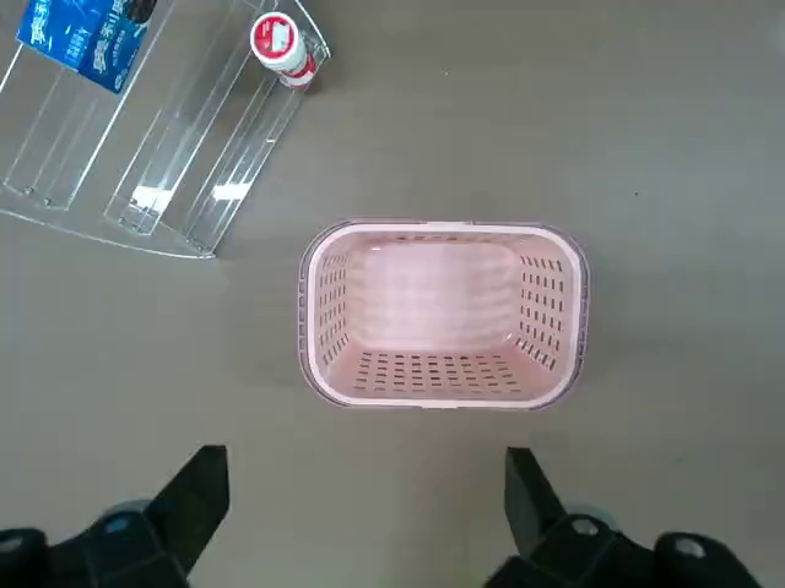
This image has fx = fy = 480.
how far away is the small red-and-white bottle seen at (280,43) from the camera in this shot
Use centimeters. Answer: 51.1 cm
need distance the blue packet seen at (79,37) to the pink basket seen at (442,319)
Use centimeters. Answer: 49.1 cm
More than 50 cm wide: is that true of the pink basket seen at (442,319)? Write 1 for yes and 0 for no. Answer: 0
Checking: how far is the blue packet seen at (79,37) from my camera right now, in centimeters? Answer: 37.8 cm
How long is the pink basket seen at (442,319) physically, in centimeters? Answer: 30.1 cm
